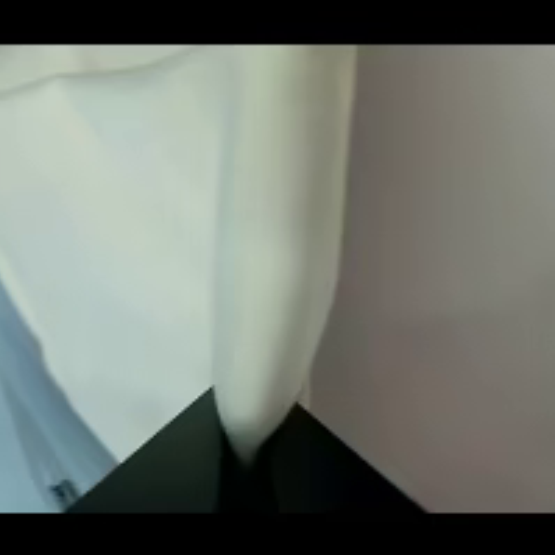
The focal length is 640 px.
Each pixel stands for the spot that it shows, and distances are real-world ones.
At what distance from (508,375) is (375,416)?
0.192 feet

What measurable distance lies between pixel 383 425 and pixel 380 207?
0.236 ft

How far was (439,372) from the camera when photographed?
17.9cm

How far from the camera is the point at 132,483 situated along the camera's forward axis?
0.411 feet

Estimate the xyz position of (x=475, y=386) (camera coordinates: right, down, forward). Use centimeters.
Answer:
(5.2, 2.9, 17.0)

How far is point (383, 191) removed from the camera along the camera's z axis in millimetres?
179

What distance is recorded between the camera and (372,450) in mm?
215

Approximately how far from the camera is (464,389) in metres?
0.173

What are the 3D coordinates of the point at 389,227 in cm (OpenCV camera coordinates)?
(3.1, -1.4, 18.0)

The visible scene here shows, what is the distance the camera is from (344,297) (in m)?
0.204

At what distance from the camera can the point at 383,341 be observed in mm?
195

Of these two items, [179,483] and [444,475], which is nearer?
[179,483]

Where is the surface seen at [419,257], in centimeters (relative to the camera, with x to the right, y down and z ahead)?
(3.8, -0.5, 17.4)

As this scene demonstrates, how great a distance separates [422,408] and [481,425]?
0.068 ft

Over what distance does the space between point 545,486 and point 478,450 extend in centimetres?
2.0

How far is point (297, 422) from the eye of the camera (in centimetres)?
15.6

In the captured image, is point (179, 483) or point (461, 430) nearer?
point (179, 483)

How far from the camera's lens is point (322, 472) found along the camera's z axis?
133 millimetres

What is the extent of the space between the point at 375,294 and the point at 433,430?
0.142ft

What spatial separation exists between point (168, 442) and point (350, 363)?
0.085m

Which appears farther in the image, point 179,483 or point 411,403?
point 411,403
